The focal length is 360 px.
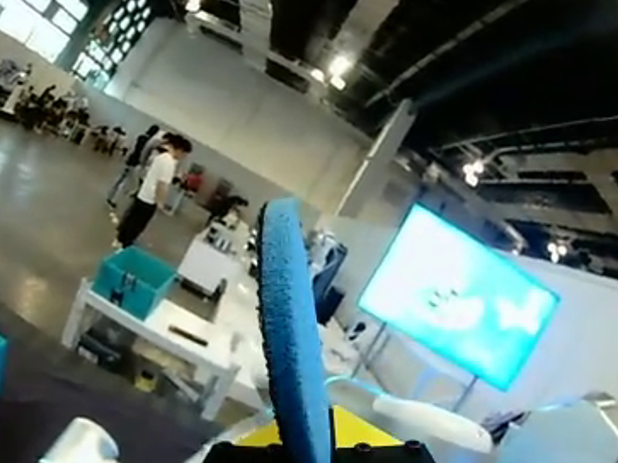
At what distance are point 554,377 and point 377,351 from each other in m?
2.305

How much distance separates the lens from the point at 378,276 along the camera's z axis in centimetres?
191.0

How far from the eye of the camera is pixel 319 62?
22.684ft

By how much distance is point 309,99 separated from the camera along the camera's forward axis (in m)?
7.688

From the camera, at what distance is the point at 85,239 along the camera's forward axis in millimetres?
3736

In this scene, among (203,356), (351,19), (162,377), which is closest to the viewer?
(203,356)

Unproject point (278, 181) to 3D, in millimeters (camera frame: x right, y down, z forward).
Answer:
(-654, -1078, 7651)

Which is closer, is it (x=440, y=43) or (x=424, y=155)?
(x=440, y=43)

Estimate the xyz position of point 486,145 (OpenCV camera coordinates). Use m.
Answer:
(3.368, -1.730, 6.219)

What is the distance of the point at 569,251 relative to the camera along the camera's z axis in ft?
20.197

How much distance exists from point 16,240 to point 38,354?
9.074ft

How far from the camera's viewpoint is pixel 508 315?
1737 millimetres

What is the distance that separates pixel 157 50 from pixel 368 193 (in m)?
6.240

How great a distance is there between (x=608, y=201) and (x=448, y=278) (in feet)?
17.618

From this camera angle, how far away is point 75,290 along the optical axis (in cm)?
262.5

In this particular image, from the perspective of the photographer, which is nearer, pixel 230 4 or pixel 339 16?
pixel 339 16

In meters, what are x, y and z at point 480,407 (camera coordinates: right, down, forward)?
(1.593, 1.594, 2.761)

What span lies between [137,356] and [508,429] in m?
2.700

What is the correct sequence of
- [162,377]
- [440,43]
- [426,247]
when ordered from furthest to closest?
[440,43] → [426,247] → [162,377]

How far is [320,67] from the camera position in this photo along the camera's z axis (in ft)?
23.164

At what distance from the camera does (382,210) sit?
732.2 cm

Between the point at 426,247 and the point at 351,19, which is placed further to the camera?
the point at 351,19

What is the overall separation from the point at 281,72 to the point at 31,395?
8111mm
